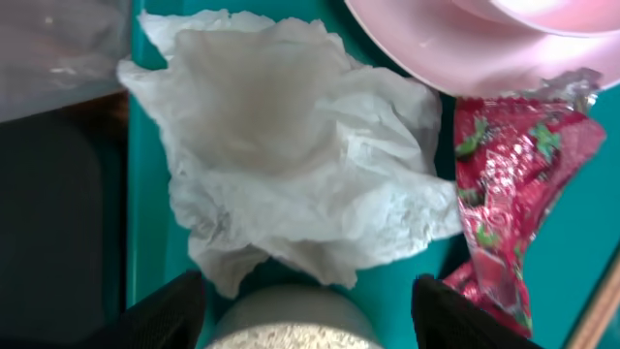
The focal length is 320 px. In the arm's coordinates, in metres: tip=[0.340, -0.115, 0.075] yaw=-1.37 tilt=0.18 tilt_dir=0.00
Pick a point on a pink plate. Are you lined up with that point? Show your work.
Pink plate: at (465, 39)
Spot straight below the gripper: (305, 224)
Error right in the image ≈ 0.068 m
Error up in the image ≈ 0.079 m
Image right, in the arm's axes = (cos(yaw), sin(yaw)) = (cos(-1.37), sin(-1.37)) = (0.199, -0.980)
Image up, in the arm's axes = (-sin(yaw), cos(yaw)) = (0.980, 0.199)
Move = error right × image right + error up × image up = 0.068 × (0.199, -0.980) + 0.079 × (0.980, 0.199) = (0.091, -0.051) m
Goal = tip + move = (0.340, -0.115) + (0.091, -0.051) = (0.431, -0.166) m
Distance to move = √(0.091² + (-0.051)²) = 0.104 m
Lined up (within 0.02 m)? 0.104 ≥ 0.02, so no
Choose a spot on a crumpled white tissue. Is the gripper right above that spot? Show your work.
Crumpled white tissue: at (281, 166)
Spot straight below the gripper: (305, 224)
Error right in the image ≈ -0.011 m
Error up in the image ≈ 0.028 m
Image right, in the arm's axes = (cos(yaw), sin(yaw)) = (cos(-1.37), sin(-1.37)) = (0.199, -0.980)
Image up, in the arm's axes = (-sin(yaw), cos(yaw)) = (0.980, 0.199)
Move = error right × image right + error up × image up = -0.011 × (0.199, -0.980) + 0.028 × (0.980, 0.199) = (0.025, 0.016) m
Goal = tip + move = (0.340, -0.115) + (0.025, 0.016) = (0.365, -0.099) m
Distance to move = √(0.025² + 0.016²) = 0.030 m
Lined up (within 0.02 m)? 0.030 ≥ 0.02, so no
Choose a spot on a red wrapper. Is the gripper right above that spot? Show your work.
Red wrapper: at (504, 194)
Spot straight below the gripper: (305, 224)
Error right in the image ≈ 0.074 m
Error up in the image ≈ 0.021 m
Image right, in the arm's axes = (cos(yaw), sin(yaw)) = (cos(-1.37), sin(-1.37)) = (0.199, -0.980)
Image up, in the arm's axes = (-sin(yaw), cos(yaw)) = (0.980, 0.199)
Move = error right × image right + error up × image up = 0.074 × (0.199, -0.980) + 0.021 × (0.980, 0.199) = (0.035, -0.068) m
Goal = tip + move = (0.340, -0.115) + (0.035, -0.068) = (0.375, -0.183) m
Distance to move = √(0.035² + (-0.068)²) = 0.076 m
Lined up (within 0.02 m)? 0.076 ≥ 0.02, so no
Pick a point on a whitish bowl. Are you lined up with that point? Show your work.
Whitish bowl: at (290, 325)
Spot straight below the gripper: (305, 224)
Error right in the image ≈ -0.007 m
Error up in the image ≈ -0.041 m
Image right, in the arm's axes = (cos(yaw), sin(yaw)) = (cos(-1.37), sin(-1.37)) = (0.199, -0.980)
Image up, in the arm's axes = (-sin(yaw), cos(yaw)) = (0.980, 0.199)
Move = error right × image right + error up × image up = -0.007 × (0.199, -0.980) + (-0.041) × (0.980, 0.199) = (-0.042, -0.001) m
Goal = tip + move = (0.340, -0.115) + (-0.042, -0.001) = (0.298, -0.116) m
Distance to move = √((-0.042)² + (-0.001)²) = 0.042 m
Lined up (within 0.02 m)? 0.042 ≥ 0.02, so no
